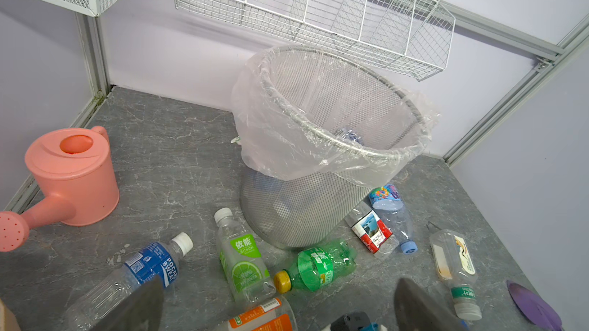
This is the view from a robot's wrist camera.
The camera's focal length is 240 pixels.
If the lime-labelled bottle @ (247,275) is pushed straight away from the purple trowel, which way does the lime-labelled bottle @ (247,275) slide in the image, left or right? Answer: Left
Suppose a lens blur is added that grows stronger with distance from the camera. Which of the lime-labelled bottle @ (247,275) or the purple trowel would be more blurred? Answer: The purple trowel
Were the lime-labelled bottle @ (247,275) and the purple trowel swapped, would the camera then see the purple trowel to the left or right of the lime-labelled bottle @ (247,275)? Answer: Left
If a point cloud filter discards everything nearer than a cutoff distance, which of the lime-labelled bottle @ (247,275) or the purple trowel could survive while the other is cut? Answer: The purple trowel
